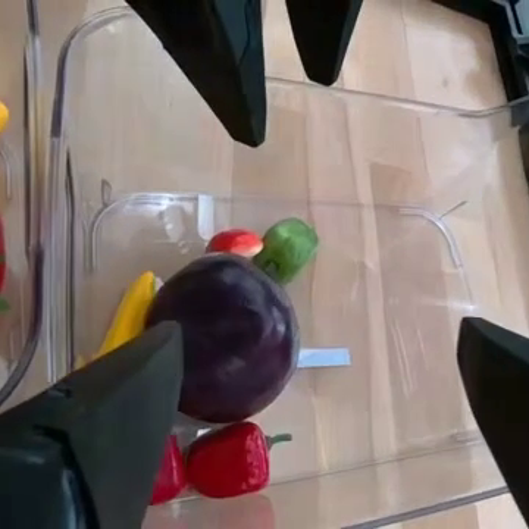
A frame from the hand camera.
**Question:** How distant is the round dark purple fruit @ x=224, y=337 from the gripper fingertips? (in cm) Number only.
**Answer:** 8.8

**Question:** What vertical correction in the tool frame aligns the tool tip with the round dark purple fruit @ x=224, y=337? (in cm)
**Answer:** down 3.9

